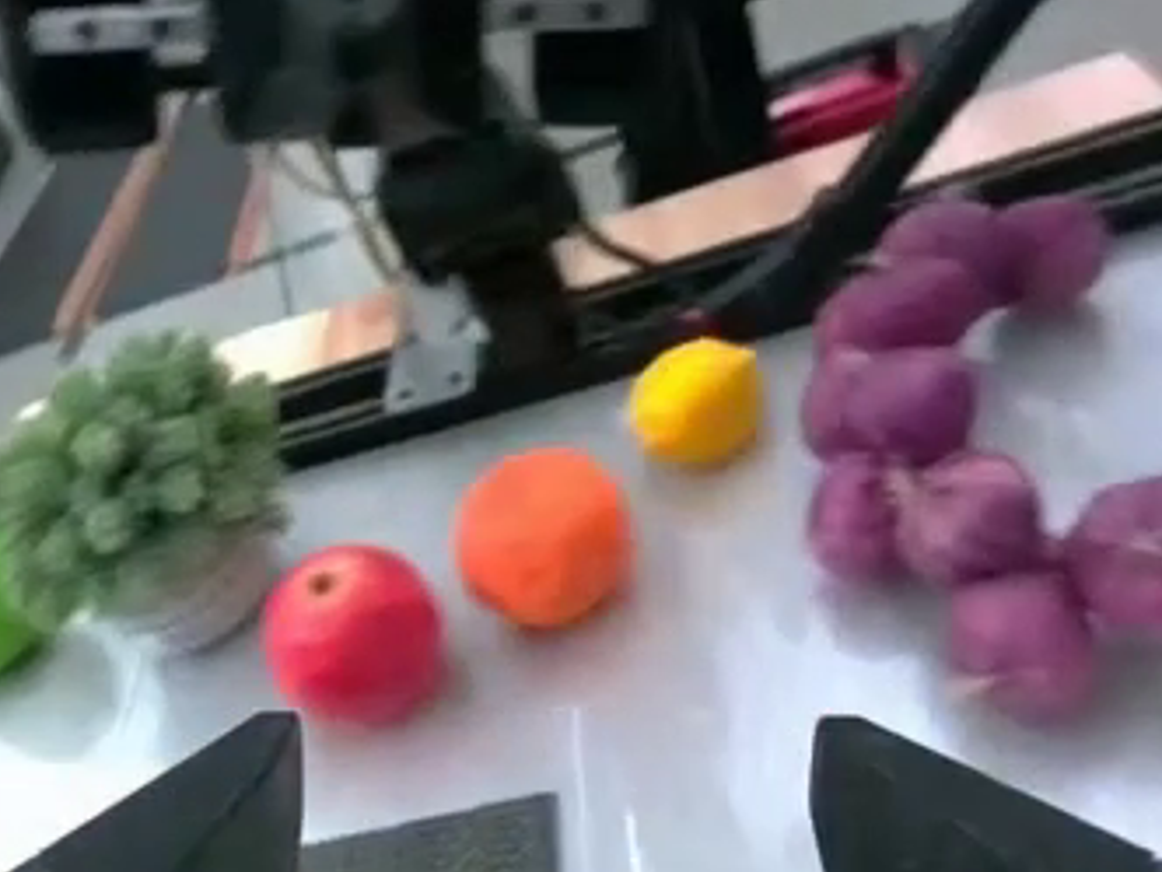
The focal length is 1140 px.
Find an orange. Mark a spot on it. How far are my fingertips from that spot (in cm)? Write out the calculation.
Where the fingertips would meet: pixel (563, 762), depth ≈ 11.0 cm
Orange: pixel (544, 530), depth ≈ 46.3 cm
Forward = object depth − fingertip depth = 46.3 − 11.0 = 35.3 cm
Right of the fingertips ≈ 2.5 cm
Down from the fingertips ≈ -3.3 cm
Distance = √(forward² + right² + down²) = √(35.3² + 2.5² + (-3.3)²) = 35.5 cm
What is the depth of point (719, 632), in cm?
45.8
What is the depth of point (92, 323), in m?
2.864
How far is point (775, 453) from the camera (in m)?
0.518
